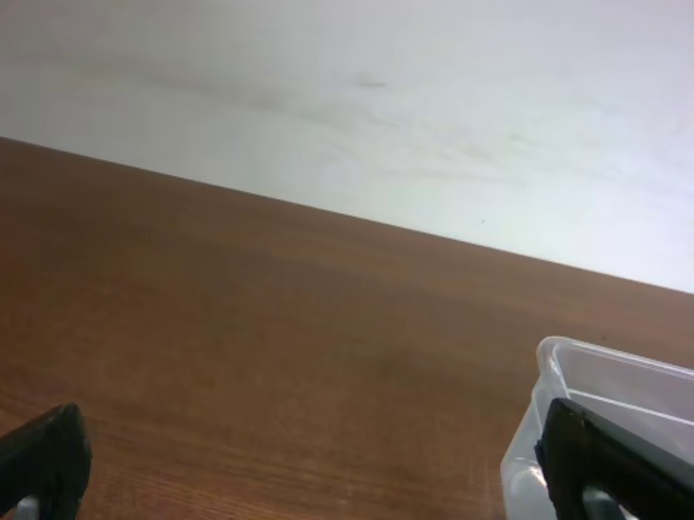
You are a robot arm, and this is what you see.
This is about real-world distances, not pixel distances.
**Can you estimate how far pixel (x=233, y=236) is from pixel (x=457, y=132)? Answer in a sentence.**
Measured point to point, pixel (x=457, y=132) and pixel (x=233, y=236) are 29.6 centimeters apart.

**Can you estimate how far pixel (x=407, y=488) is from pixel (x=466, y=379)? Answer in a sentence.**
Measured point to point, pixel (x=466, y=379) and pixel (x=407, y=488) are 12.7 centimeters apart.

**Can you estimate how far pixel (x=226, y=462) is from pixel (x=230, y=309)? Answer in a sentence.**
Measured point to point, pixel (x=230, y=309) and pixel (x=226, y=462) are 15.3 centimeters apart.

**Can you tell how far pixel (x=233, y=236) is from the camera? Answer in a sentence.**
From the lens, pixel (x=233, y=236) is about 51.9 centimeters away.

